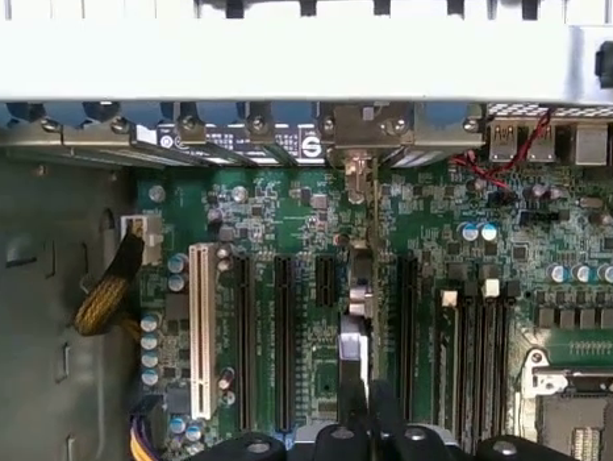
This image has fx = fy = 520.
Input: Which one is closer up, point x=40, y=177 or point x=192, y=435?
Output: Point x=40, y=177.
Input: Which is further off, point x=305, y=185 or point x=58, y=133?
Output: Point x=305, y=185.
Input: Tell me the distance between the green motherboard located at x=538, y=241 and point x=192, y=435.
Output: Roughly 7.9 in.
Input: Depth to the green motherboard located at x=538, y=241, please.
Output: Roughly 10.1 in.
Input: i need the depth for point x=242, y=307
Output: Roughly 10.2 in.
Input: Camera-wise, point x=17, y=291 or point x=236, y=25, which is closer?
Output: Point x=236, y=25.
